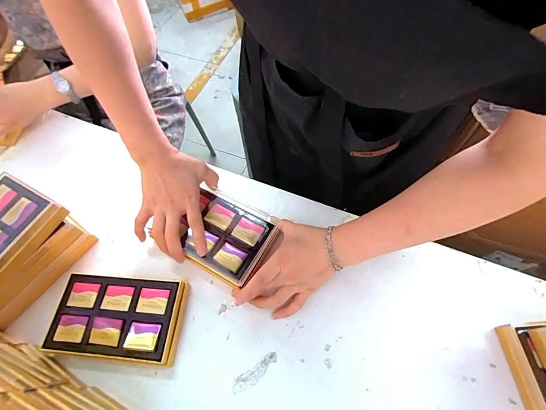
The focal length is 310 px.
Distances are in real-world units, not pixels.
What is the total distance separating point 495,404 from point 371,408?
0.140m

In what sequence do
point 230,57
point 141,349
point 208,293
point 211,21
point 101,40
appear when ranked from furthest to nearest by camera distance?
1. point 211,21
2. point 230,57
3. point 208,293
4. point 141,349
5. point 101,40

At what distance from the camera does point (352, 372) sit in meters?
0.380

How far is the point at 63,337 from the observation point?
0.396m

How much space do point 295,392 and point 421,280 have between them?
22.7 centimetres

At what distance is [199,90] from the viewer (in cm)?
178.1

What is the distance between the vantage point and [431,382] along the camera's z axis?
0.371 m

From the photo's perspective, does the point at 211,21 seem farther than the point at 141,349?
Yes

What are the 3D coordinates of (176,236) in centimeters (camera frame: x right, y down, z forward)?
(-13.2, 4.3, 42.6)

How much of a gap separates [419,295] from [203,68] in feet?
5.944

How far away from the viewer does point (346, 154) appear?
1.331ft

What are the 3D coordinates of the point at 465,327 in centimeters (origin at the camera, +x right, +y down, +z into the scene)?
(24.8, 15.8, 39.9)

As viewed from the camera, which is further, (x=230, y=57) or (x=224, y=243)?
(x=230, y=57)

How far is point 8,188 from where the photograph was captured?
1.392ft

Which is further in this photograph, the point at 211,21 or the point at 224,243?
the point at 211,21

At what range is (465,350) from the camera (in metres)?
0.385

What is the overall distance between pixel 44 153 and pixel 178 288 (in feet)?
1.470

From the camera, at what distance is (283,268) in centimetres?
39.2

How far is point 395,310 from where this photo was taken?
1.375ft

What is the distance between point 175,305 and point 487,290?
1.365 feet

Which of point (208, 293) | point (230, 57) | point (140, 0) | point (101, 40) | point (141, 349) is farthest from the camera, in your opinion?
point (230, 57)

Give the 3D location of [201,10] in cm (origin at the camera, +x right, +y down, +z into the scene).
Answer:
(-46.5, -126.9, 202.7)

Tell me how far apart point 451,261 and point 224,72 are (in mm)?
1646
